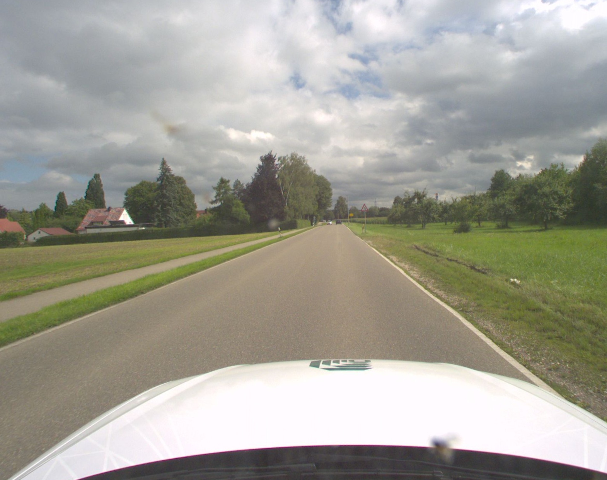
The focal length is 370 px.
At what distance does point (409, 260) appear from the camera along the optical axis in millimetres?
13531

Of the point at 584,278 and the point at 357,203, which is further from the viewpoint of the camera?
the point at 357,203

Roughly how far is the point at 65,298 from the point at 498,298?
11644 mm

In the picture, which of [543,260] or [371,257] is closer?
[543,260]

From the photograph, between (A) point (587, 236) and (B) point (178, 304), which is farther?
(A) point (587, 236)

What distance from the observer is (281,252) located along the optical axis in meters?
18.0

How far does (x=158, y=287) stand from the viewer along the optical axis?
388 inches

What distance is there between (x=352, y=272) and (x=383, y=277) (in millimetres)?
1137

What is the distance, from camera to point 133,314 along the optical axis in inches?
274

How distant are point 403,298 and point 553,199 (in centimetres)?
3908

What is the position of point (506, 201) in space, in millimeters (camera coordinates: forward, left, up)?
(48300, -27649, 5091)

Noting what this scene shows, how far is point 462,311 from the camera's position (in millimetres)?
6156

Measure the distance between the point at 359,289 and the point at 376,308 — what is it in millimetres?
1797

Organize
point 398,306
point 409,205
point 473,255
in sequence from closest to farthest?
point 398,306 < point 473,255 < point 409,205

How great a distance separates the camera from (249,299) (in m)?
7.58

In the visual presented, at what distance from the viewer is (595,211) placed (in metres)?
51.0

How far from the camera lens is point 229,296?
7.93 meters

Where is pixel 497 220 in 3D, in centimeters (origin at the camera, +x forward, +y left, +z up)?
(5872, -3189, 315)

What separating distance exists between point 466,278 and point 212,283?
6.37m

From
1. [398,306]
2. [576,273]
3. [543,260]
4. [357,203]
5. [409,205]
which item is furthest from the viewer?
[409,205]

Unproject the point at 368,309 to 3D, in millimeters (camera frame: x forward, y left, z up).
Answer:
(6265, -1109, -1143)

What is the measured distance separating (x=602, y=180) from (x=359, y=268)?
52.8 metres

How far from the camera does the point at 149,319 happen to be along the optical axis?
646cm
